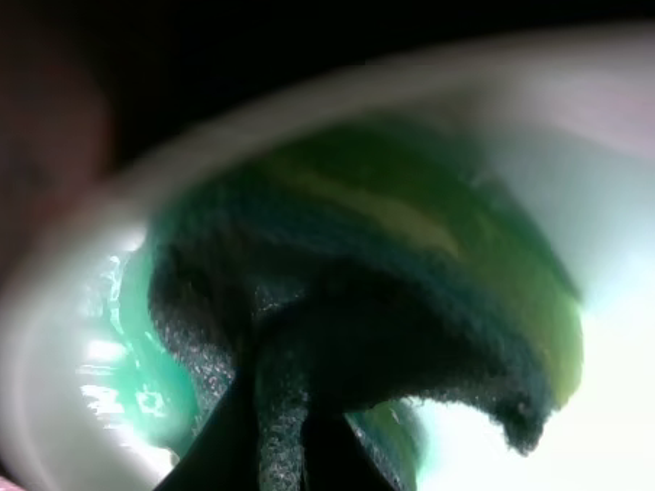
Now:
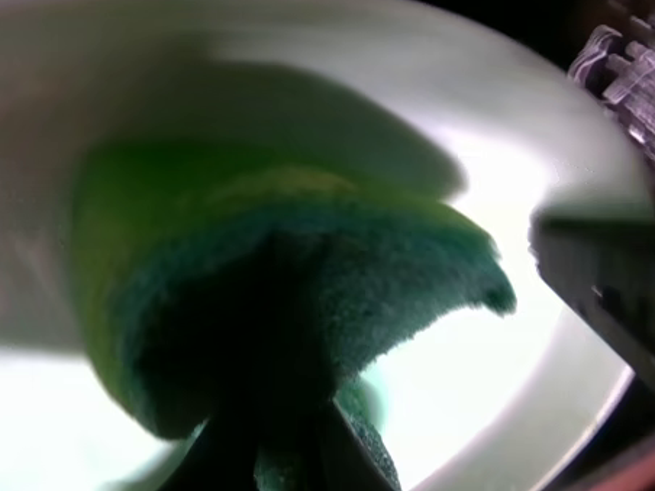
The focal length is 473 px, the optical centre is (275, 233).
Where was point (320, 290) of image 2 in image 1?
moved
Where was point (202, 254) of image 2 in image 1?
moved
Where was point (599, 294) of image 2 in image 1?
out of view
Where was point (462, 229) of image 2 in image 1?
moved
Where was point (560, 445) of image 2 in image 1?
out of view
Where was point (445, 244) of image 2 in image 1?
moved
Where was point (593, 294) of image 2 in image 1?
out of view
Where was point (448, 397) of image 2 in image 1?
out of view
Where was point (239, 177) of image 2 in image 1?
moved
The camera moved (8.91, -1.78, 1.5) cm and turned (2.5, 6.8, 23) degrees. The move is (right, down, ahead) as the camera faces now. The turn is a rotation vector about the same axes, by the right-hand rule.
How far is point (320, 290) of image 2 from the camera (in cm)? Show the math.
Match in image 1: it moved, so can't triangulate
Estimated depth ≈ 7.8 cm
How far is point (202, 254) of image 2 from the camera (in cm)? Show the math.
Match in image 1: it moved, so can't triangulate
Estimated depth ≈ 7.3 cm
